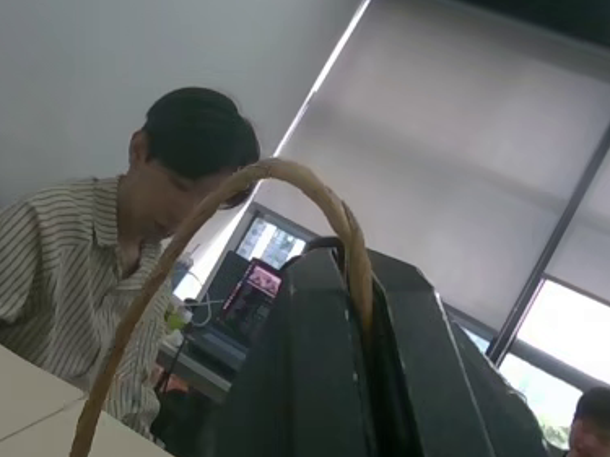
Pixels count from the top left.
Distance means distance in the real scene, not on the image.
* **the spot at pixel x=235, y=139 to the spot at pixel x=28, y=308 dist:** 40 cm
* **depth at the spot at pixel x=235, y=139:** 99 cm
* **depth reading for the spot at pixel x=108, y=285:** 101 cm
